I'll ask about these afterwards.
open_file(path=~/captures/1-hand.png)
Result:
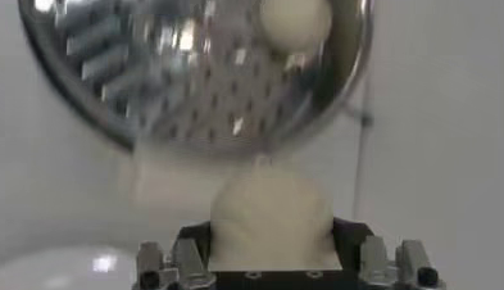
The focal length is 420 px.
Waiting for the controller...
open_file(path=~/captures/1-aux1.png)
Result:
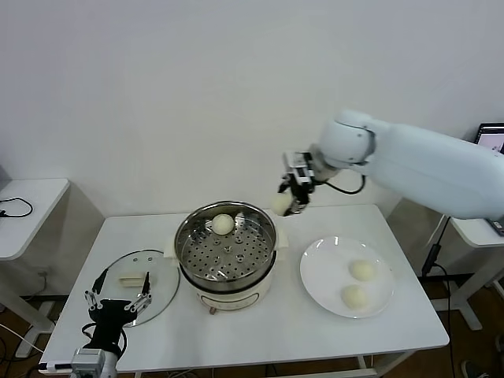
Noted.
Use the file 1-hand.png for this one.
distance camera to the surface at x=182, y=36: 382 millimetres
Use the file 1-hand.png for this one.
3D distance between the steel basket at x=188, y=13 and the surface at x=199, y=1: 17 millimetres
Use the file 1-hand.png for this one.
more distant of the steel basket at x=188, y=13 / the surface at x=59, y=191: The surface at x=59, y=191
